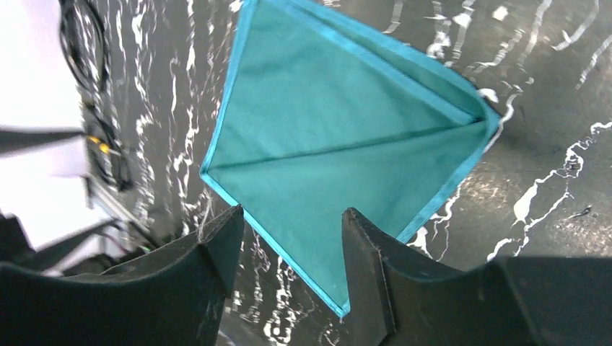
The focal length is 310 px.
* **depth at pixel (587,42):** 6.6 inches
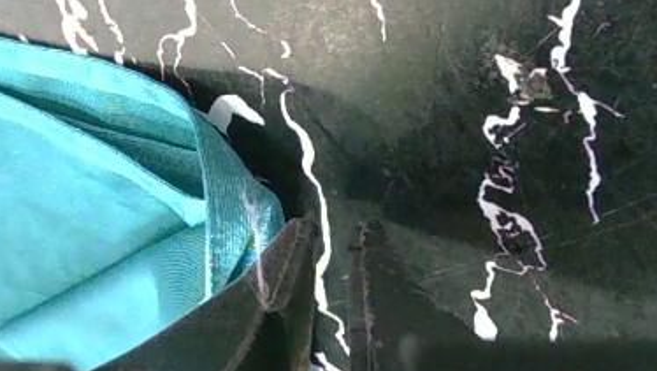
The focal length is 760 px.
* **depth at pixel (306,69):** 5.8 inches
